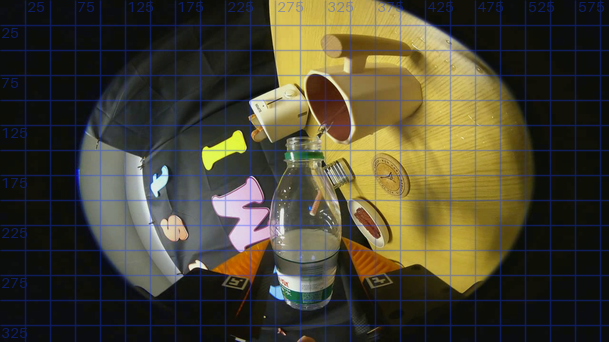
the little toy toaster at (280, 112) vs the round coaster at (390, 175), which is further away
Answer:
The little toy toaster, by depth.
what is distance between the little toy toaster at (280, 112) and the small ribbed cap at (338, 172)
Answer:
Looks like 10.2 inches.
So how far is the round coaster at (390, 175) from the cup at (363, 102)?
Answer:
About 8.0 inches.
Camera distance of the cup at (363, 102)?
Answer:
3.7 inches or so.
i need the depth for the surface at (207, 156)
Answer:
31.3 inches from the camera.
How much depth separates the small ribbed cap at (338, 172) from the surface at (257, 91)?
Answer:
Approximately 18.6 inches.
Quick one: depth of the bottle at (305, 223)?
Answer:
That's 4.1 inches.
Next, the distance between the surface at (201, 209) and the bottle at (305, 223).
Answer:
Estimated: 35.3 inches.
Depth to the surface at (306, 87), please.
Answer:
Somewhere near 5.3 inches.
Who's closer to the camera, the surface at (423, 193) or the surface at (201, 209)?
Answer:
The nearer one is the surface at (423, 193).
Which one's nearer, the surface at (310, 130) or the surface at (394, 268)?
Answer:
Pretty sure it's the surface at (394, 268).
